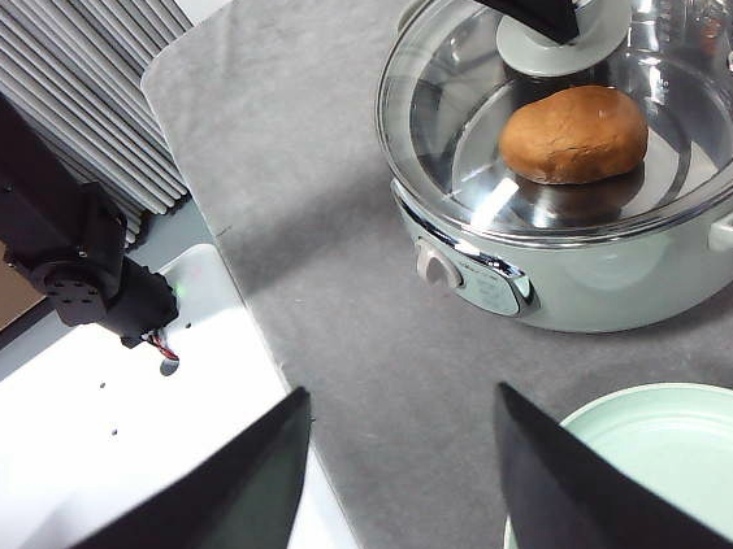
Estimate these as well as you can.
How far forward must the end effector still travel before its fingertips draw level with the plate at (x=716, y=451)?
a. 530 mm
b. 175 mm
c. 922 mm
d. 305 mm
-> b
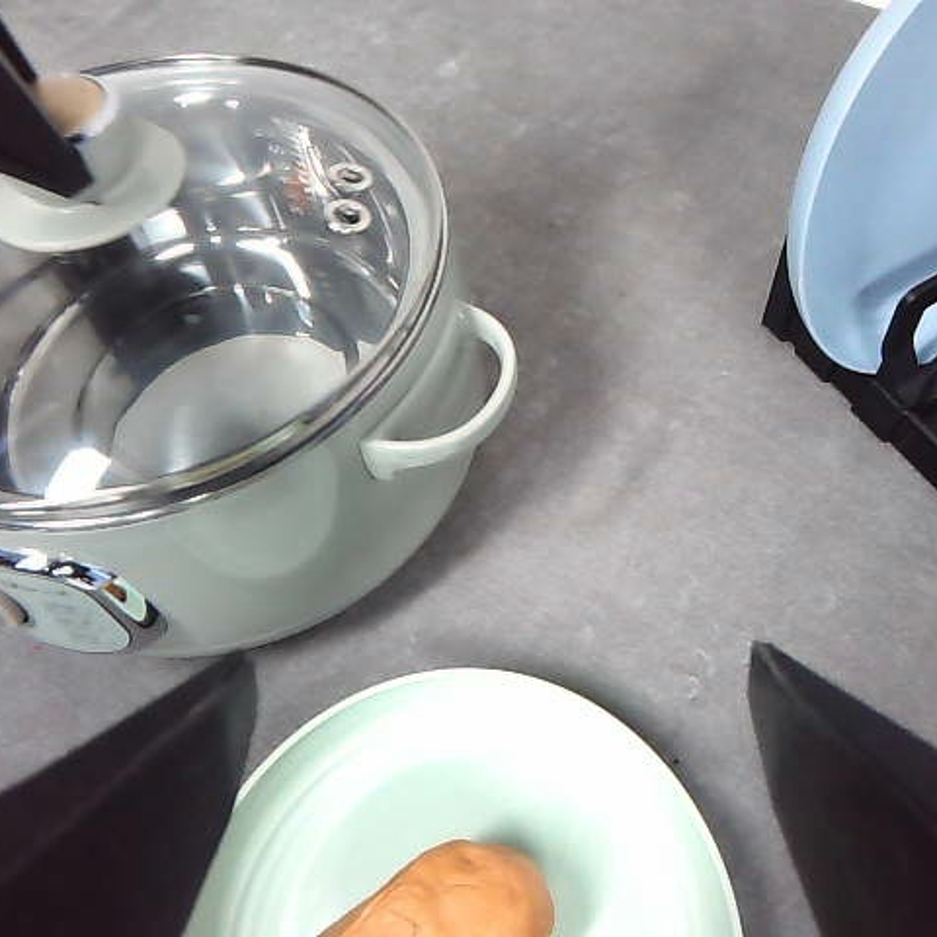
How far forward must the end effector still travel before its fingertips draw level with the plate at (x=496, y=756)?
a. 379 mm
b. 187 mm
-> b
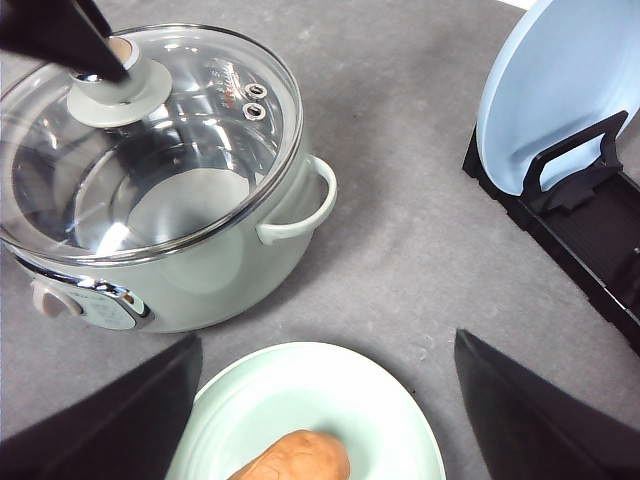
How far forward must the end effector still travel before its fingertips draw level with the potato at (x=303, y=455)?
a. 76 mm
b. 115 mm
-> b
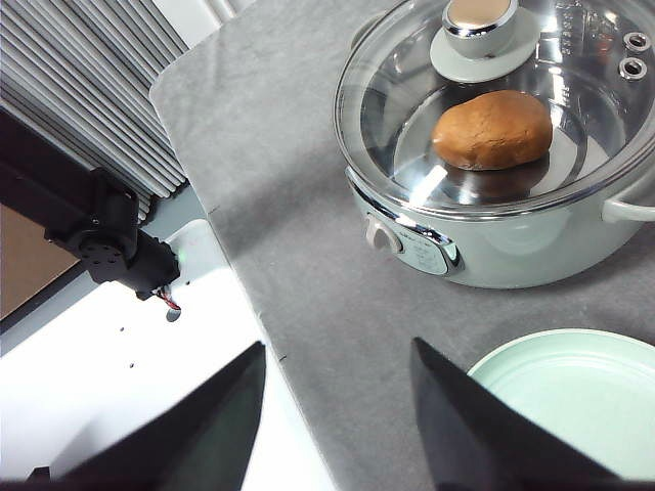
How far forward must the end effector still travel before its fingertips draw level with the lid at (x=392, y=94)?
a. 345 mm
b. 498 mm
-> a
